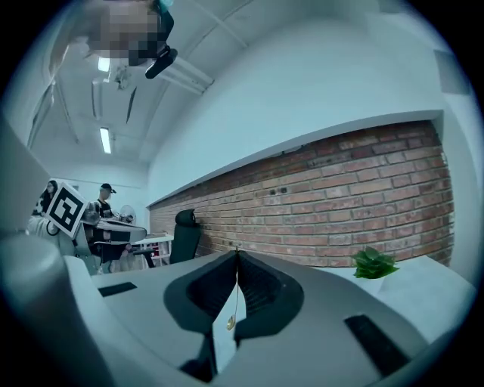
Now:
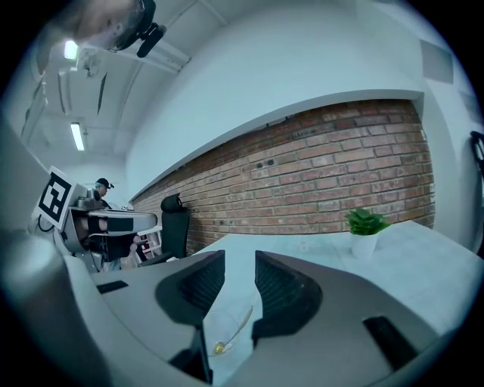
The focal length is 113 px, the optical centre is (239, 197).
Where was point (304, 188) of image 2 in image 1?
[316, 219]
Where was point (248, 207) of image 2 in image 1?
[258, 232]
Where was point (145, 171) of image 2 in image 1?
[165, 183]
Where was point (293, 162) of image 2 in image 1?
[307, 191]
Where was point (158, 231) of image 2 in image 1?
[169, 241]
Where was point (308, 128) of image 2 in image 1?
[324, 157]
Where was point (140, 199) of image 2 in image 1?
[157, 206]
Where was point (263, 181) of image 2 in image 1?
[275, 208]
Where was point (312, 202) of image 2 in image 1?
[323, 235]
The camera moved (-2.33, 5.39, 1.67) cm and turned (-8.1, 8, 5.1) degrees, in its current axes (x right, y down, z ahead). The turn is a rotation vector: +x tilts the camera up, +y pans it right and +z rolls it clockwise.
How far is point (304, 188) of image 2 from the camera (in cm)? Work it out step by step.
Match in image 1: (316, 219)
Lens distortion: too large to triangulate
Depth by eye: about 55.7 cm
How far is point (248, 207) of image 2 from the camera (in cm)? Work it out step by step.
Match in image 1: (258, 232)
Lens distortion: small
Corrected for the turn = (258, 232) rotated by (8.1, -8, -5.1) degrees = (244, 214)
Parallax in y = 214 - 207 = 7 px, too small to triangulate
Depth by eye: about 74.5 cm
